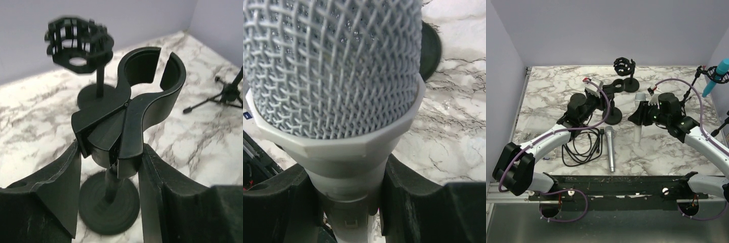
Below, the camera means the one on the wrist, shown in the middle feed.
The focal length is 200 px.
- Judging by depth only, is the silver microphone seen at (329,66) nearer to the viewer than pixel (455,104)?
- yep
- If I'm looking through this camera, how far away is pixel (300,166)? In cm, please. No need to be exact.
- Roughly 10 centimeters from the viewpoint.
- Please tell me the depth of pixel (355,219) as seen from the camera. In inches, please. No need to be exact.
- It's roughly 4 inches from the lens.
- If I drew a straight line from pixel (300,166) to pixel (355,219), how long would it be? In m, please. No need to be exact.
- Somewhere around 0.05 meters.
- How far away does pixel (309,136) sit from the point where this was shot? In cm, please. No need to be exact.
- Close to 6 centimeters.
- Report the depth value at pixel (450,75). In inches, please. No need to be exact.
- Pixel (450,75) sits about 12 inches away.
